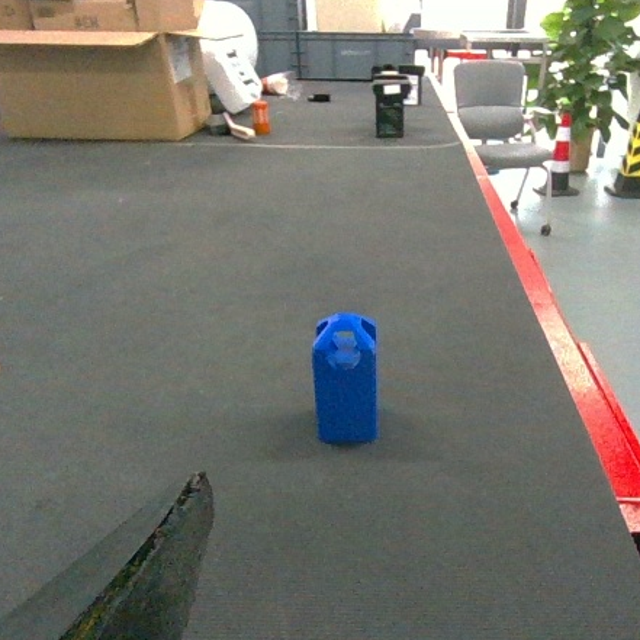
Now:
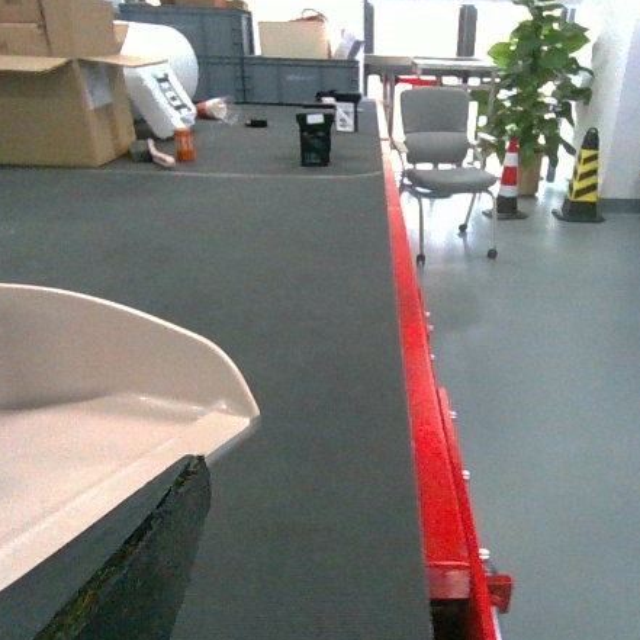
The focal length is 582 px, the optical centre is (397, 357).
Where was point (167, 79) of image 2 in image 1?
[235, 54]
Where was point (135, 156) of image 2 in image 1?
[214, 129]
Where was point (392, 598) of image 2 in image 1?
[593, 527]
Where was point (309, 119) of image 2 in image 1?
[386, 90]
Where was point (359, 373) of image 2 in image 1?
[496, 328]
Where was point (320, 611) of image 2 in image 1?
[527, 536]
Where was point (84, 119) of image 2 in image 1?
[169, 93]
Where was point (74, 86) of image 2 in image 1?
[161, 60]
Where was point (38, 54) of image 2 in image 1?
[127, 29]
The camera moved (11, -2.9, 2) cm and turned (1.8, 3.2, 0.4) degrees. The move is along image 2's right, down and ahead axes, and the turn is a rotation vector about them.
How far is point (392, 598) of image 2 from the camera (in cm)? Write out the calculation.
In image 1: (593, 527)
Lens distortion: small
Corrected for the turn = (593, 527) rotated by (-1.8, -3.2, -0.4) degrees = (560, 543)
Disparity in x = 560 − 392 = 168 px
Pixels from centre = 560 − 397 = 163 px
Depth = (focal length × move right − pixels from centre × move ahead) ÷ disparity = (582 × 11 − 163 × 2) ÷ 168 = (6402 − 326) ÷ 168 = 6076 ÷ 168 = 36.2 cm
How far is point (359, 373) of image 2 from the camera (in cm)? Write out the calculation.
In image 1: (496, 328)
Lens distortion: small
Corrected for the turn = (496, 328) rotated by (-1.8, -3.2, -0.4) degrees = (463, 346)
Disparity in x = 463 − 359 = 104 px
Pixels from centre = 463 − 397 = 66 px
Depth = (focal length × move right − pixels from centre × move ahead) ÷ disparity = (582 × 11 − 66 × 2) ÷ 104 = (6402 − 132) ÷ 104 = 6270 ÷ 104 = 60.3 cm
